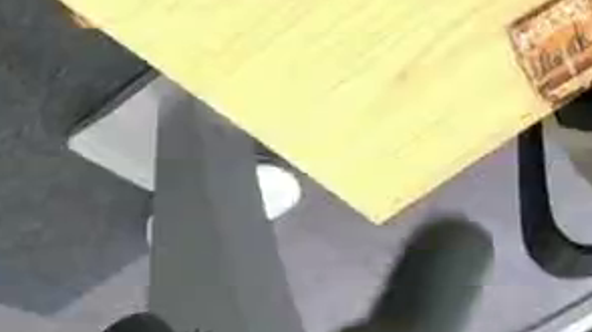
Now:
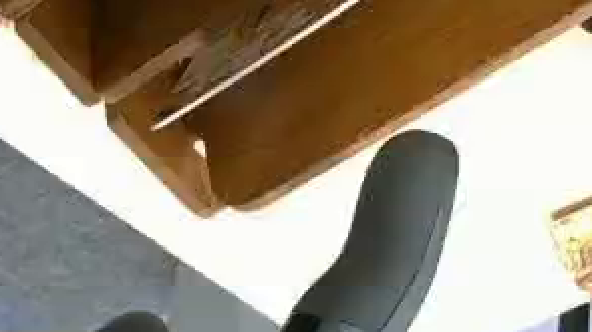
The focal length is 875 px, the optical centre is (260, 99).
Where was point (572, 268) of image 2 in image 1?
[534, 77]
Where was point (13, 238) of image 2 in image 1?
out of view
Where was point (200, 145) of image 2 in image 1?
out of view
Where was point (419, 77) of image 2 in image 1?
out of view
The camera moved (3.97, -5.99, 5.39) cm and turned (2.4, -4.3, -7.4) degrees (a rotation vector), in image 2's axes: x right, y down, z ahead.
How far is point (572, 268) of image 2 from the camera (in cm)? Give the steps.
In image 1: (534, 77)
Lens distortion: small
Corrected for the turn = (534, 77) rotated by (-2.4, 4.3, 7.4) degrees = (606, 154)
Shift in y = 154 − 268 = -114 px
Pixels from centre = 154 − 99 = 55 px
Depth = (focal length × move down − pixels from centre × move ahead) ÷ shift = (875 × (-5.99) − 55 × 5.39) ÷ (-114) = (-5241.25 − 296.45) ÷ (-114) = -5537.7 ÷ (-114) = 48.6 cm
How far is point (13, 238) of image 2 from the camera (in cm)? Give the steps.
In image 1: out of view, so can't triangulate
Depth by eye ≈ 161.9 cm
